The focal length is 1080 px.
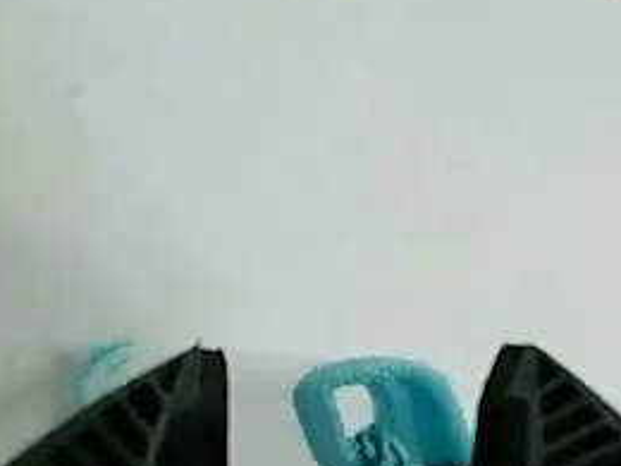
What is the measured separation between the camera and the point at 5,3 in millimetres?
396

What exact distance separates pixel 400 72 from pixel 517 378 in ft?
1.11

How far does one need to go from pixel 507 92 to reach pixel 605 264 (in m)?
0.08

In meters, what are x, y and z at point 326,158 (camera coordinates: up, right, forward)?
(0.029, 0.006, 0.428)

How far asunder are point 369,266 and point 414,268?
2.0cm

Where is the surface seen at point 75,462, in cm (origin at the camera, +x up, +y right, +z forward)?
(-2.3, -2.4, 10.9)

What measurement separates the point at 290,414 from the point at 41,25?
0.559 ft

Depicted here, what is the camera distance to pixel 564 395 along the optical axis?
0.401ft

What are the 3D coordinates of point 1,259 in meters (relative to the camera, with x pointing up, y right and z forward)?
(-0.009, -0.106, 0.367)

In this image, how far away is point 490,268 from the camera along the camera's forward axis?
17.35 inches

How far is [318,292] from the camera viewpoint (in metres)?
0.41

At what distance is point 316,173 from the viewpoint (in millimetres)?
424

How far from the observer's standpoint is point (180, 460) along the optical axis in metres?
0.12

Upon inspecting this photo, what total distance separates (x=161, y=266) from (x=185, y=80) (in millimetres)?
76

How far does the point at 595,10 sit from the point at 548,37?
0.03 metres

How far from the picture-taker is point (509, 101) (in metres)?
0.47

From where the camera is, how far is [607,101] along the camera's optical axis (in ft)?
1.61

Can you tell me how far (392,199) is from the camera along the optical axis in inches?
17.07
